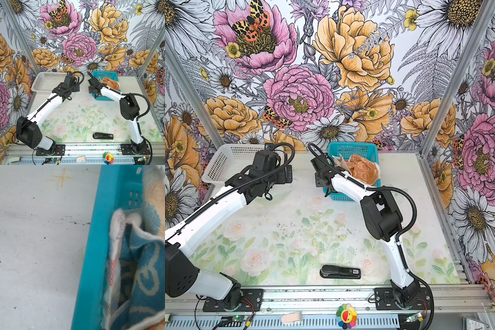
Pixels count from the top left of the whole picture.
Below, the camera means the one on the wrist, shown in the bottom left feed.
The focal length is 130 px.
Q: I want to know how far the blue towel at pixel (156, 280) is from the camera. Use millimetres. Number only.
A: 110
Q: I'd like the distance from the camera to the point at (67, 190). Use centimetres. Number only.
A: 22.5
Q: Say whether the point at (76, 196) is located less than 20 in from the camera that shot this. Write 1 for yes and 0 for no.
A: 1
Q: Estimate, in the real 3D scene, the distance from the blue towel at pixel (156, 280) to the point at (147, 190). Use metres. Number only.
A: 0.069
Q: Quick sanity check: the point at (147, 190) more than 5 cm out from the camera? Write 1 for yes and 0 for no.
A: 1
